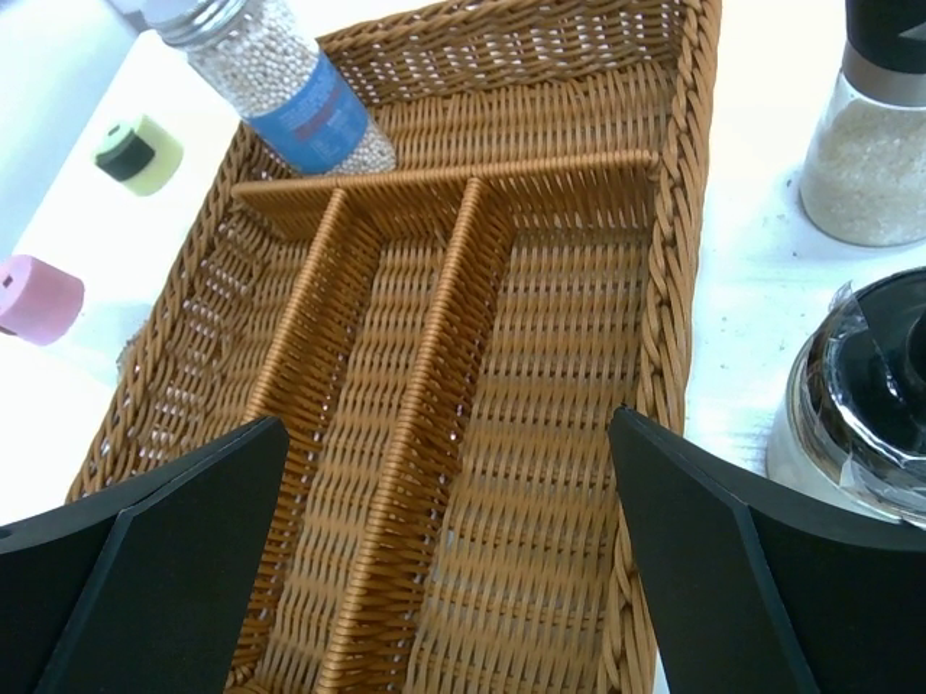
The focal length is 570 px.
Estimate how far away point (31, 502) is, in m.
0.404
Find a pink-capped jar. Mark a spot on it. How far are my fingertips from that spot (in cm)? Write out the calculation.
Where the fingertips would meet: pixel (446, 425), depth: about 14.9 cm
Pink-capped jar: pixel (36, 297), depth: about 32.0 cm
Forward = object depth - fingertip depth = 32.0 - 14.9 = 17.1 cm
Right of the fingertips: about -23.9 cm
Down from the fingertips: about -5.1 cm
Straight-line distance = sqrt(forward^2 + right^2 + down^2) = sqrt(17.1^2 + (-23.9)^2 + (-5.1)^2) = 29.8 cm
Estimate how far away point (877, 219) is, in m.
0.229
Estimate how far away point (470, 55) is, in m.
0.349
